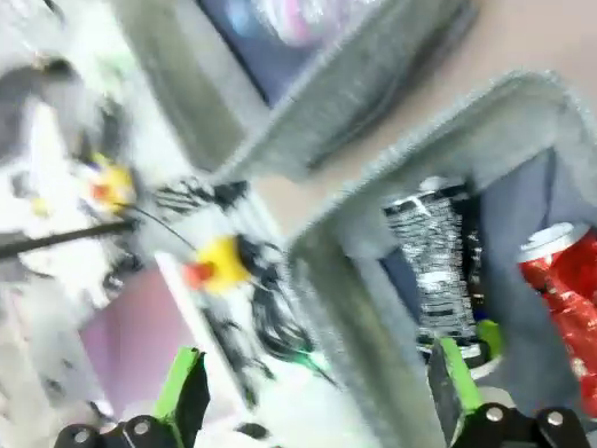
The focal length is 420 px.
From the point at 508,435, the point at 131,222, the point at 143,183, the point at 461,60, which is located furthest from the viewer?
the point at 143,183

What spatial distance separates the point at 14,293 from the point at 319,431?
911 millimetres

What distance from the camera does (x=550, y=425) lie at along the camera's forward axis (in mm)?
79

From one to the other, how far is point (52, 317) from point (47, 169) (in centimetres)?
40.1

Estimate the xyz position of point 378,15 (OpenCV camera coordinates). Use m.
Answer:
(0.041, -0.108, 0.193)

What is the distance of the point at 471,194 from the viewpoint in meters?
0.27

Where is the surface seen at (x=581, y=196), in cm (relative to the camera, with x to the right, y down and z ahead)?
(17.3, -1.9, 21.4)

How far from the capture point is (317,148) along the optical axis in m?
0.28

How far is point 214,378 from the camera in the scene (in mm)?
691

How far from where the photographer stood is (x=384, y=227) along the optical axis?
12.14 inches

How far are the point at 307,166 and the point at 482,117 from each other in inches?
5.18

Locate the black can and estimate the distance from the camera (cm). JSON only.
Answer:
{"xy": [438, 256], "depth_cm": 24.1}

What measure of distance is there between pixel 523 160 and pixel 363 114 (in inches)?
4.30

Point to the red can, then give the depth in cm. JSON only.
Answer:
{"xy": [581, 319], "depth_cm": 19.4}

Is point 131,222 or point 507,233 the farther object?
point 131,222

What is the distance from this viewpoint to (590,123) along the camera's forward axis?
0.482 feet

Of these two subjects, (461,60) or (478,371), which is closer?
(478,371)

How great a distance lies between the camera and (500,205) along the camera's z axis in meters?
0.25

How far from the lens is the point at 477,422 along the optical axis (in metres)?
0.09
